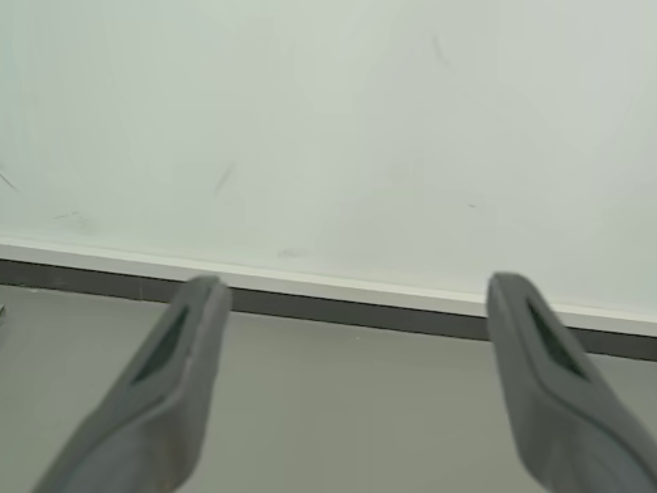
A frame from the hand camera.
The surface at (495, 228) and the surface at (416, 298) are 5.3 inches apart.
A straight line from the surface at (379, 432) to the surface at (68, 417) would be 13.3 inches long.
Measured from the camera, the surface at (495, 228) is 29.8 inches away.
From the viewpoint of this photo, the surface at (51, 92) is 27.5 inches away.
